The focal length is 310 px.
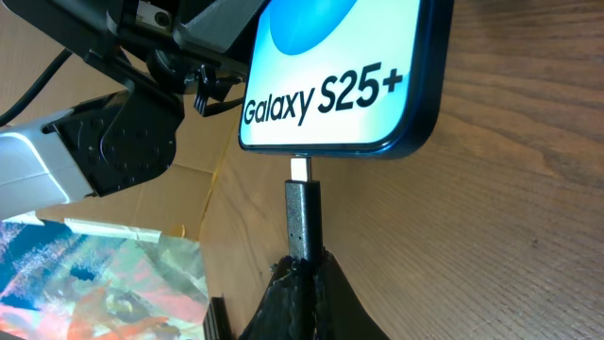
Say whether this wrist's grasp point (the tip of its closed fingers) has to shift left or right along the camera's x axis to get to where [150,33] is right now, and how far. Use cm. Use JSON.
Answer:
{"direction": "left", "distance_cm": 6.4}

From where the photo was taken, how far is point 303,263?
83 millimetres

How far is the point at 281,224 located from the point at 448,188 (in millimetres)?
261

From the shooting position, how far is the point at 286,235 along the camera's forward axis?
1.342ft

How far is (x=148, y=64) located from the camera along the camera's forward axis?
196 mm

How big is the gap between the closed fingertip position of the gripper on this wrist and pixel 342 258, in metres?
0.21

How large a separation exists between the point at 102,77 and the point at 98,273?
1.733ft

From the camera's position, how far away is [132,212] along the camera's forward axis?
32.37 inches

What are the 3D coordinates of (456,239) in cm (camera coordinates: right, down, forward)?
(10.2, 4.6, 19.7)

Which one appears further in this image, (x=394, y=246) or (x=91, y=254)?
(x=91, y=254)

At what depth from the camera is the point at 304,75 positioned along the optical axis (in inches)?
3.25

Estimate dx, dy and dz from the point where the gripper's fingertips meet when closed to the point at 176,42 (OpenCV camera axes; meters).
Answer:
(-0.050, -0.086, 0.029)

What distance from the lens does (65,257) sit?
79.7 centimetres

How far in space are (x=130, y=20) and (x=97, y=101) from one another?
0.340ft

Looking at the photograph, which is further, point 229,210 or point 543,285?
point 229,210

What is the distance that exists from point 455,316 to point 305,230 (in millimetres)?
155

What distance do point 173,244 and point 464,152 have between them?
2.860ft

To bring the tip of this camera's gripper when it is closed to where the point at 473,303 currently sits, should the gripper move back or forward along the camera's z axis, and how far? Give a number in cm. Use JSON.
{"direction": "forward", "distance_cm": 8.3}

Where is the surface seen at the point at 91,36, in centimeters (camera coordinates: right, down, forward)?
(-12.3, -7.8, 18.0)

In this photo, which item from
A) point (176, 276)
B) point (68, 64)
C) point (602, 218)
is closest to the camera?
point (602, 218)

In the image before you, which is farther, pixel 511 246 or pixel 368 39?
pixel 511 246

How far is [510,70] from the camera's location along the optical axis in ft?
0.64

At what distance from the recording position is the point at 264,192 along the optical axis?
519mm

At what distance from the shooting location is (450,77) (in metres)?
0.23

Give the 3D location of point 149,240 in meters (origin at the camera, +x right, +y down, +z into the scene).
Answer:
(-0.425, 0.204, 0.865)

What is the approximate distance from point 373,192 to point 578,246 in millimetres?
151

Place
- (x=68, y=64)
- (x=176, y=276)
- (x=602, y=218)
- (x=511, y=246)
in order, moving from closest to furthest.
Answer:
(x=602, y=218) < (x=511, y=246) < (x=68, y=64) < (x=176, y=276)
